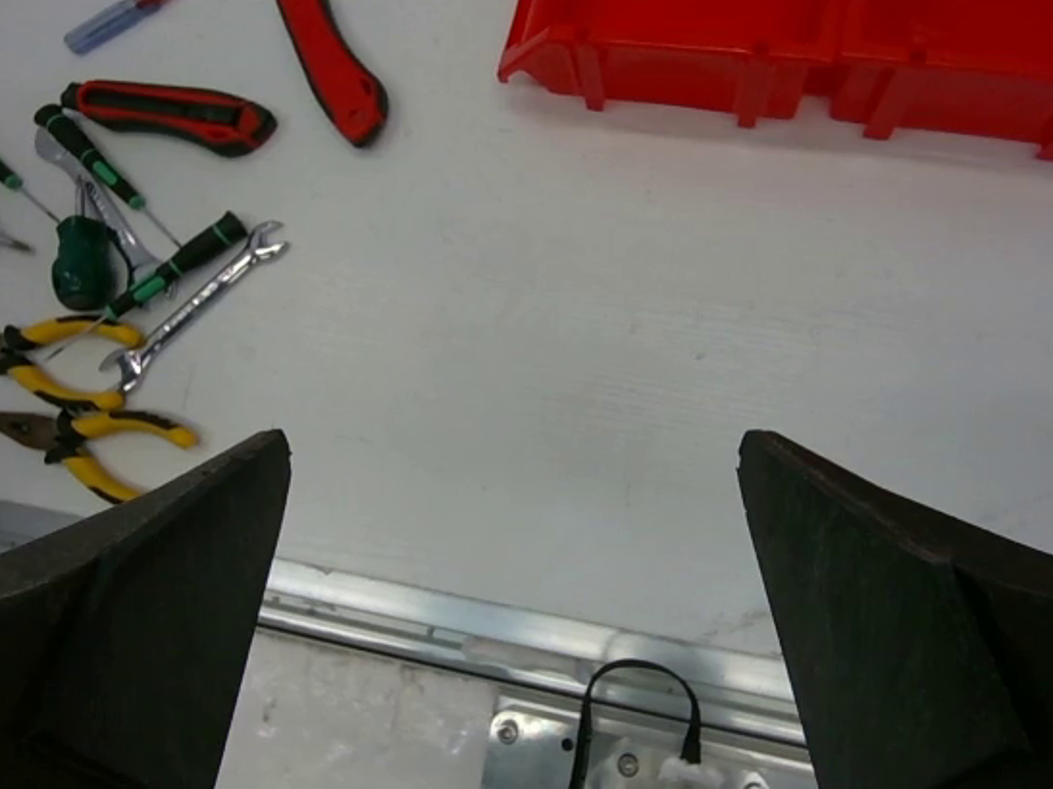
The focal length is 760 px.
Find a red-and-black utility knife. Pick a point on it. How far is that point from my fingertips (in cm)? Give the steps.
Where the fingertips would meet: at (509, 451), depth: about 14.9 cm
Red-and-black utility knife: at (226, 124), depth: about 48.1 cm
Ahead = object depth - fingertip depth = 48.1 - 14.9 = 33.2 cm
Right of the fingertips: about -18.5 cm
Down from the fingertips: about -15.6 cm
Total distance = sqrt(ahead^2 + right^2 + down^2) = sqrt(33.2^2 + (-18.5)^2 + (-15.6)^2) = 41.1 cm
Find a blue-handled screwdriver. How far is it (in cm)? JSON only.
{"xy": [139, 4], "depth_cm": 52.6}
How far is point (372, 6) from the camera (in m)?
0.50
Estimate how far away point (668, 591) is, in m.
0.39
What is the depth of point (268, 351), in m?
0.46
